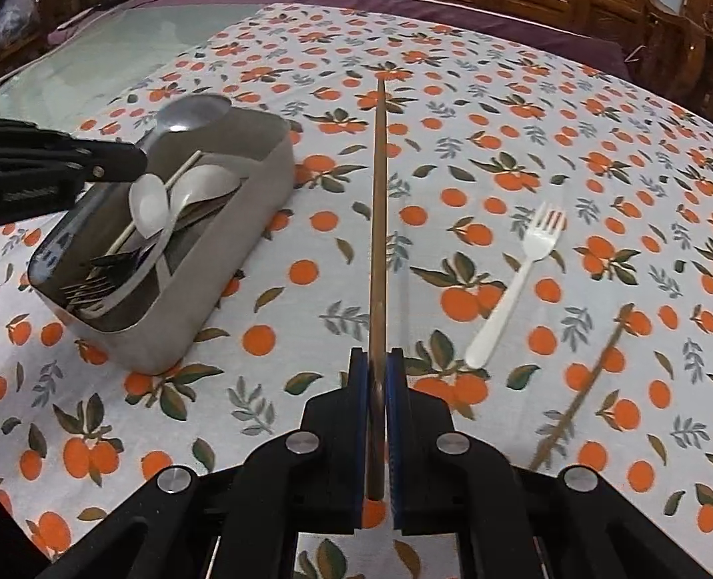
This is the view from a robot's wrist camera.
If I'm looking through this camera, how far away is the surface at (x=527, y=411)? 22.0 centimeters or so.
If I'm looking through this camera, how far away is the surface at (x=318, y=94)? 41.8 centimeters or so.
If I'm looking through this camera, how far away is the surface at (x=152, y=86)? 45.3 centimeters or so.
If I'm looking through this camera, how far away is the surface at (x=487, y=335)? 24.9 centimeters or so.
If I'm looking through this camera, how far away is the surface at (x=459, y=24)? 87.1 centimeters or so.
